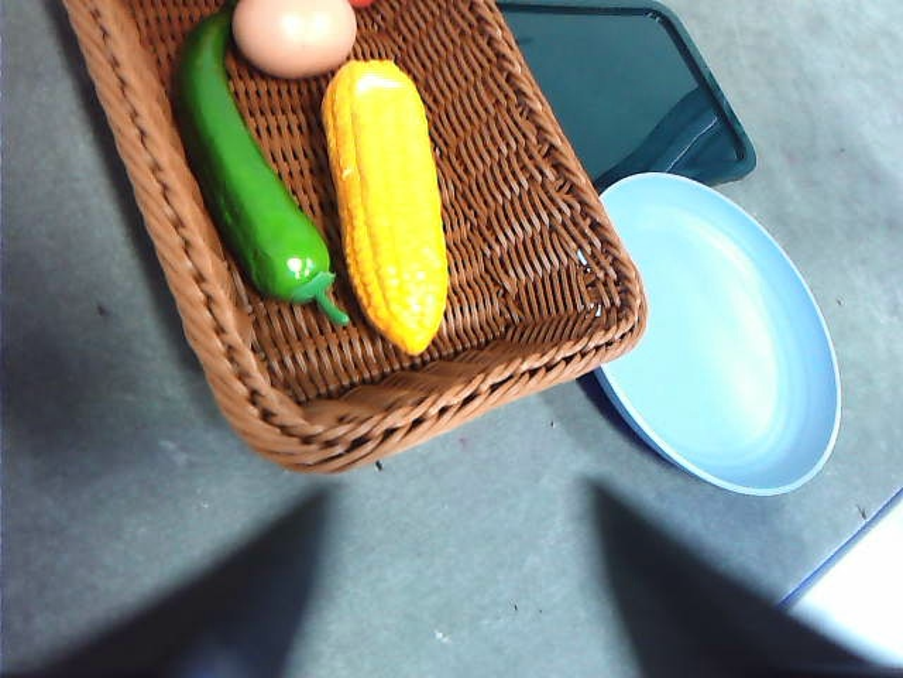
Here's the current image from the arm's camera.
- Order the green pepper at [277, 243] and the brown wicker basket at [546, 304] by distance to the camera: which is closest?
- Going with the green pepper.
